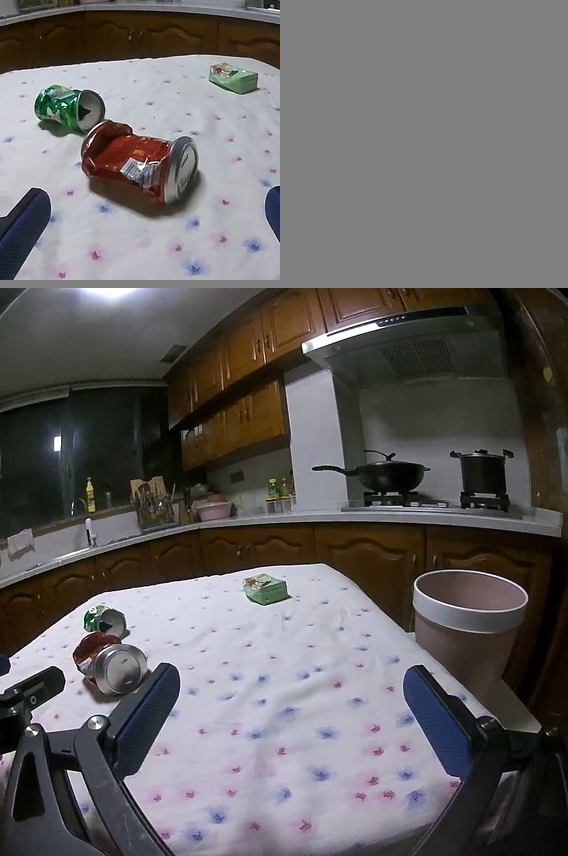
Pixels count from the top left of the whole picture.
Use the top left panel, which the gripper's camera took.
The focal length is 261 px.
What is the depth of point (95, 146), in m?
0.225
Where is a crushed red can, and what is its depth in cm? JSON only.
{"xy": [141, 169], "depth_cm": 19.5}
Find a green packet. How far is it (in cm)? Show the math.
Location: (233, 77)
Edge pixels: (209, 70), (257, 86)
Apparent span = √((257 − 209)² + (86 − 70)²) = 51 px
Physical span ≈ 9.5 cm
Distance = focal length × physical span ÷ apparent span = 261 × 9.5 ÷ 51 = 48.6 cm
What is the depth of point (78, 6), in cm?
152.7
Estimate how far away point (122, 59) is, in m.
1.447
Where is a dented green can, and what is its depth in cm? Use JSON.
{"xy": [68, 108], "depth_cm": 29.7}
